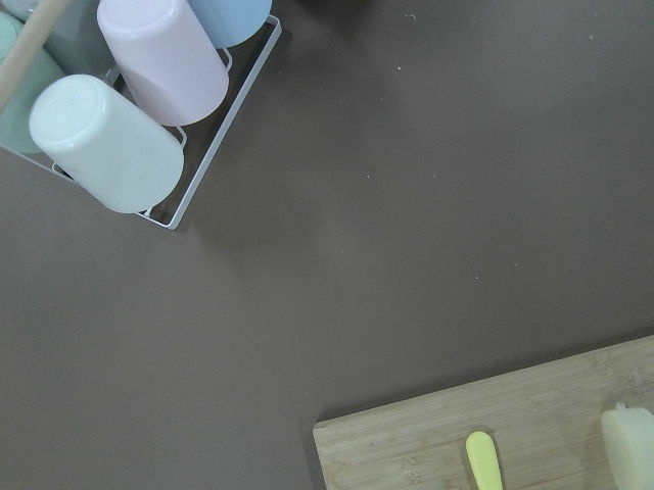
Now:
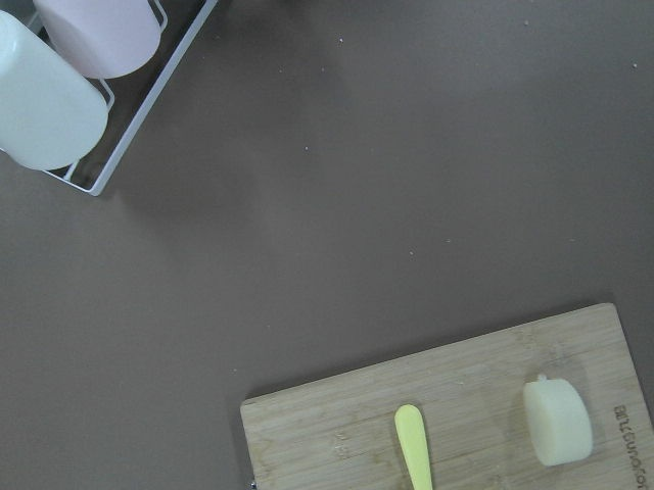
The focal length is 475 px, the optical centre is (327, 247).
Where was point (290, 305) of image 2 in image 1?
[357, 331]
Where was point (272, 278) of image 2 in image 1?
[339, 304]
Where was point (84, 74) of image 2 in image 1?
[161, 122]
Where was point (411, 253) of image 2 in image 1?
[477, 277]
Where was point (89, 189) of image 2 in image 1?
[167, 224]
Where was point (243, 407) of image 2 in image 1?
[316, 430]
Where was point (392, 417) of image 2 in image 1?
[463, 443]
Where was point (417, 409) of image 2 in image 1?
[488, 436]
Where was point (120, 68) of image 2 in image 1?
[193, 115]
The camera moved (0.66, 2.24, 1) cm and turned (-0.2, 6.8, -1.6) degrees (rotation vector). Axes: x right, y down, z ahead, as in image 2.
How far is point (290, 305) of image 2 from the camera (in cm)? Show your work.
In image 1: (357, 331)
Lens distortion: small
Corrected for the turn = (357, 331) rotated by (0.2, -6.8, 1.6) degrees = (298, 329)
Disparity in y = 329 - 305 = 24 px
Pixels from centre = 329 - 247 = 82 px
Depth = (focal length * move down - pixels from centre * move ahead) / disparity = (475 * 2.24 - 82 * 1) / 24 = (1064 - 82) / 24 = 982 / 24 = 40.9 cm
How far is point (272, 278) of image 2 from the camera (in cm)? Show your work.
In image 1: (339, 304)
Lens distortion: small
Corrected for the turn = (339, 304) rotated by (0.2, -6.8, 1.6) degrees = (281, 302)
Disparity in y = 302 - 278 = 24 px
Pixels from centre = 302 - 247 = 55 px
Depth = (focal length * move down - pixels from centre * move ahead) / disparity = (475 * 2.24 - 55 * 1) / 24 = (1064 - 55) / 24 = 1009 / 24 = 42.0 cm
